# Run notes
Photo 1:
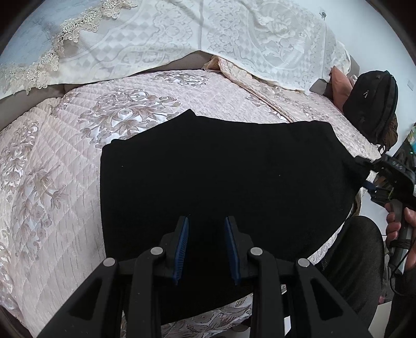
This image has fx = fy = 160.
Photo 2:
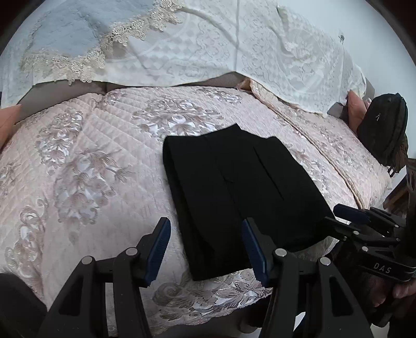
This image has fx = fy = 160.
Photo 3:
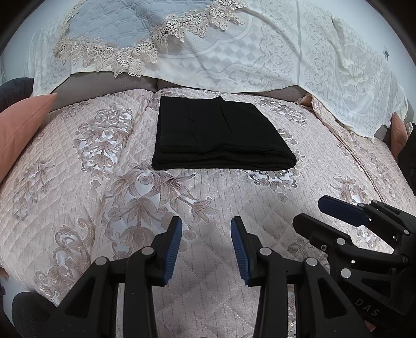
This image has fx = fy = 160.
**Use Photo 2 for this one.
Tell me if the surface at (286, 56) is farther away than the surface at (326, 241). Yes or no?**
Yes

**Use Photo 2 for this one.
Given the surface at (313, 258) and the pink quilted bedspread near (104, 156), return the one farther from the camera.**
Farther: the pink quilted bedspread near (104, 156)

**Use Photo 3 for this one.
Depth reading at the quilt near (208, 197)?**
Around 8 inches.

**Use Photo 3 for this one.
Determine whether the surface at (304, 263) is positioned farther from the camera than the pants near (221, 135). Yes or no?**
No

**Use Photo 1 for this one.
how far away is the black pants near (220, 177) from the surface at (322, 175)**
Somewhere around 6 inches.

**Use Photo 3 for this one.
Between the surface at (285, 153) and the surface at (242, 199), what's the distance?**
Estimated: 4 inches.

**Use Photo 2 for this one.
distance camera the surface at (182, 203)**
Looks like 7 inches.

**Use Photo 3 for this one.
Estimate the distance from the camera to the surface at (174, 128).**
It's roughly 9 inches from the lens.

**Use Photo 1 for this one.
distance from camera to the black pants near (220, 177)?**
The depth is 6 inches.

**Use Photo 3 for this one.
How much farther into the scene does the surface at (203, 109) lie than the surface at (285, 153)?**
Roughly 3 inches.

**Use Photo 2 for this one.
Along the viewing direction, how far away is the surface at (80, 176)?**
It's roughly 7 inches from the lens.

